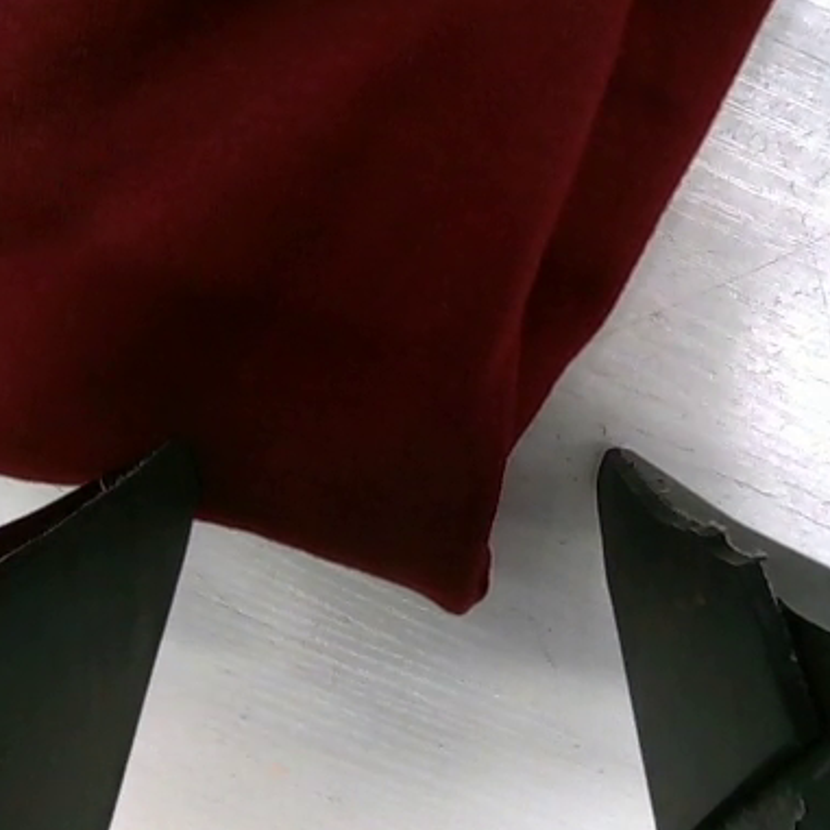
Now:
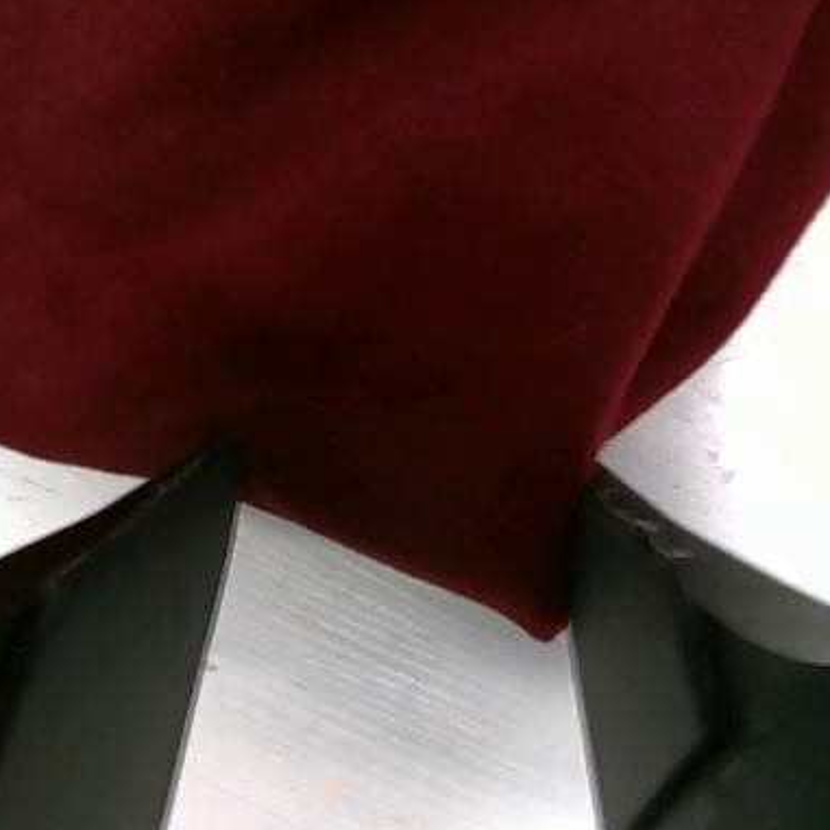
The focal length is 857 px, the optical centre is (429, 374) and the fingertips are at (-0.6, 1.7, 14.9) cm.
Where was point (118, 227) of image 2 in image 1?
[5, 234]
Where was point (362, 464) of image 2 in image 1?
[259, 452]
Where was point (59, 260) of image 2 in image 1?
out of view
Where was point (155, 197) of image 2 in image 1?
[37, 202]
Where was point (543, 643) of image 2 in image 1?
[458, 617]
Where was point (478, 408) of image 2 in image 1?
[363, 392]
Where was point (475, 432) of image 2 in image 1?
[363, 416]
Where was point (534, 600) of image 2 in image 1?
[446, 574]
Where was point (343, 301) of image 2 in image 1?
[224, 295]
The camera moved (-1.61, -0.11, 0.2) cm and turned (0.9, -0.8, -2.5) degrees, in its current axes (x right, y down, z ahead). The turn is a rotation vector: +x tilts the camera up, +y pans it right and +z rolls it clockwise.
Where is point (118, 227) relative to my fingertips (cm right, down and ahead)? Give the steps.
In image 1: (5, 234)
Lens distortion: small
With the camera's turn undone = (5, 234) rotated by (-0.9, 0.8, 2.5) degrees = (27, 231)
Shift in x = 27 - 118 = -91 px
Pixels from centre = 27 - 429 = -402 px
Depth = (focal length · move right - pixels from centre · move ahead) / shift = (857 · (-1.61) - (-402) · 0.2) / (-91) = (-1379.77 - (-80.4)) / (-91) = -1299.37 / (-91) = 14.3 cm
Right of the camera = (x - centre x) · depth / focal length = (118 - 429) · 14.3 / 857 = -5.2 cm
Down from the camera = (y - centre y) · depth / focal length = (227 - 374) · 14.3 / 857 = -2.5 cm
Offset = (right, down, depth) - fingertips = (-5.2, -2.5, 14.3) - (-0.6, 1.7, 14.9) = (-4.6, -4.2, -0.6) cm
If I closed now, would that point be between the fingertips? no
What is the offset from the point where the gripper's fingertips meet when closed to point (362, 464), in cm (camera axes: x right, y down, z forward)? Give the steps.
In image 1: (259, 452)
Lens distortion: small
With the camera's turn undone = (259, 452) rotated by (-0.9, 0.8, 2.5) degrees = (268, 458)
Shift in x = 268 - 362 = -94 px
Pixels from centre = 268 - 429 = -161 px
Depth = (focal length · move right - pixels from centre · move ahead) / shift = (857 · (-1.61) - (-161) · 0.2) / (-94) = (-1379.77 - (-32.2)) / (-94) = -1347.57 / (-94) = 14.3 cm
Right of the camera = (x - centre x) · depth / focal length = (362 - 429) · 14.3 / 857 = -1.1 cm
Down from the camera = (y - centre y) · depth / focal length = (464 - 374) · 14.3 / 857 = 1.5 cm
Offset = (right, down, depth) - fingertips = (-1.1, 1.5, 14.3) - (-0.6, 1.7, 14.9) = (-0.5, -0.2, -0.6) cm
If I closed now, would that point be between the fingertips? yes
